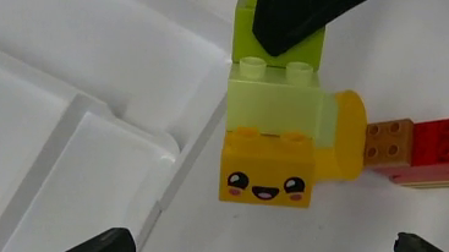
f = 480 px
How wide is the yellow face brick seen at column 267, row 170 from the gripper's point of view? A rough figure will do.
3 centimeters or so.
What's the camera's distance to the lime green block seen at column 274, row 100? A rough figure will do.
Looks like 16 centimeters.
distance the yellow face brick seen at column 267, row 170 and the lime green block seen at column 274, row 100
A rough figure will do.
Somewhere around 2 centimeters.
